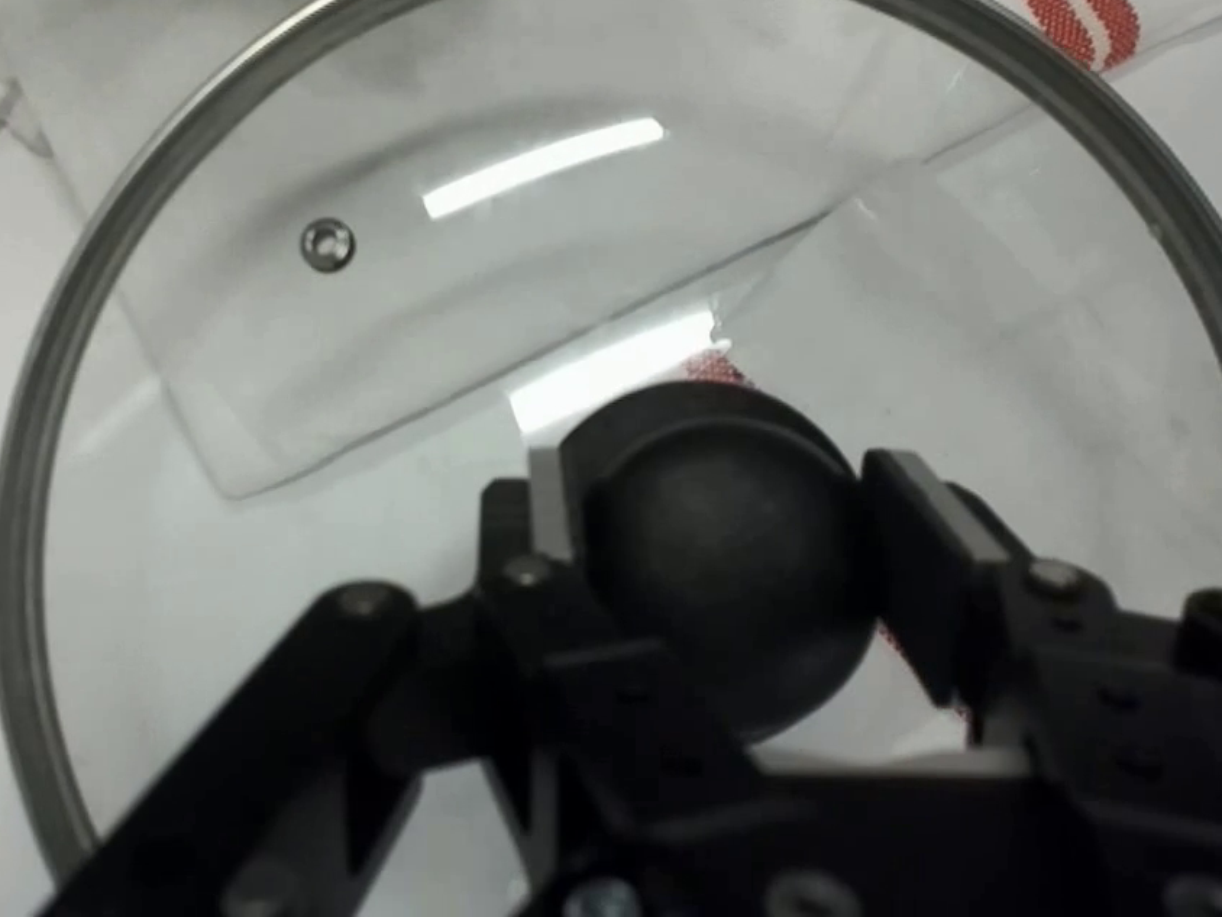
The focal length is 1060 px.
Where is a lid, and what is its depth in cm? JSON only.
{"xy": [639, 147], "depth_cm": 28.6}
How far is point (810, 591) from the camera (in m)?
0.153
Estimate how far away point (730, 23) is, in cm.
28.8
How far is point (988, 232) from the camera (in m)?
0.289
